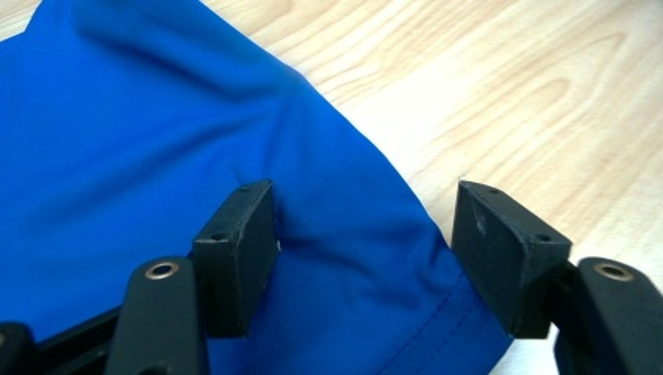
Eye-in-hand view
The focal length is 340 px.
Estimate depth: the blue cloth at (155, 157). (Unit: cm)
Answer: 11.9
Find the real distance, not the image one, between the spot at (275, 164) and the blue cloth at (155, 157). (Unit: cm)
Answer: 4.3
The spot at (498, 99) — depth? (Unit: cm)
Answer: 14.2
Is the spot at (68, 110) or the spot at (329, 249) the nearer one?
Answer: spot at (329, 249)
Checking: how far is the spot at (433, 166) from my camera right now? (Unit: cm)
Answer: 12.5
